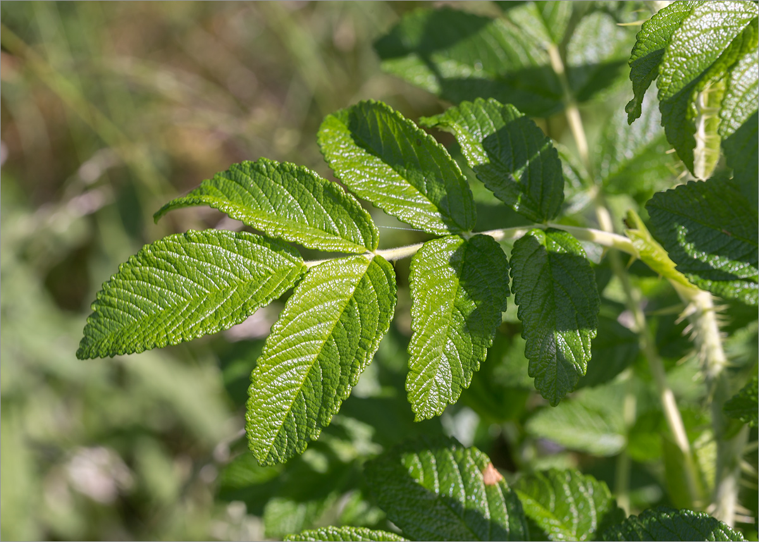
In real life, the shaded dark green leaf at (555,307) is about 0.03 m long.
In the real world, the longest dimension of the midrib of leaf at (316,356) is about 0.04 m.
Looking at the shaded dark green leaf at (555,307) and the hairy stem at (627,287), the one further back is the hairy stem.
